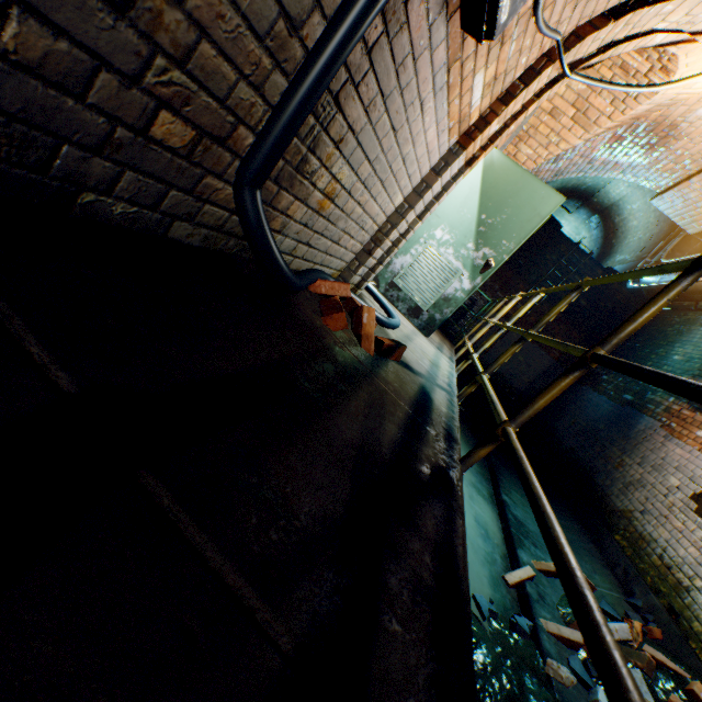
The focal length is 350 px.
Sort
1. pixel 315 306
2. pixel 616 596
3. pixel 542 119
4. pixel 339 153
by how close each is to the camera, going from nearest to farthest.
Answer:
pixel 339 153, pixel 315 306, pixel 616 596, pixel 542 119

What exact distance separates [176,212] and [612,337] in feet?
5.49

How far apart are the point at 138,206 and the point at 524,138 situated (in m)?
4.83

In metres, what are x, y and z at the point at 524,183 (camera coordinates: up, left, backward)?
(1.88, -1.96, -3.96)

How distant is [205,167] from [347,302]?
137 cm

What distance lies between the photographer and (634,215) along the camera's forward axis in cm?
1516

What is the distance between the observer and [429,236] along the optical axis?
14.4ft

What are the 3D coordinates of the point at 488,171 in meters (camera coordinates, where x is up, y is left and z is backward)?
(2.10, -1.61, -4.11)

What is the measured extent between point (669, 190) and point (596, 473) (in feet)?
14.9

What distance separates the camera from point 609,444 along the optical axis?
6328 millimetres

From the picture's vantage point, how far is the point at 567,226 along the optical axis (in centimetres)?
2156

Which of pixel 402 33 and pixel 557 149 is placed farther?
pixel 557 149

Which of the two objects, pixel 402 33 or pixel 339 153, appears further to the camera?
pixel 339 153

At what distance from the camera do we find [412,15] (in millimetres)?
1274

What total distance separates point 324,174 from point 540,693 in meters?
3.35

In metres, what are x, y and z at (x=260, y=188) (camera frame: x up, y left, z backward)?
(0.55, 0.31, -1.19)

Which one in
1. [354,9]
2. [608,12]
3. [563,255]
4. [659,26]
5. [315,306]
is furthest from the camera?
[563,255]

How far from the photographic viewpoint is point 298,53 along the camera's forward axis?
3.43 ft

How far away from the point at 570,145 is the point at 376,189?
3.43 metres

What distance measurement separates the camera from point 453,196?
4266 mm

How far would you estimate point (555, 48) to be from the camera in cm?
234

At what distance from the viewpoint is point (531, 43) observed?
214 cm

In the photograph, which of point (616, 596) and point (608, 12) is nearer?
point (608, 12)
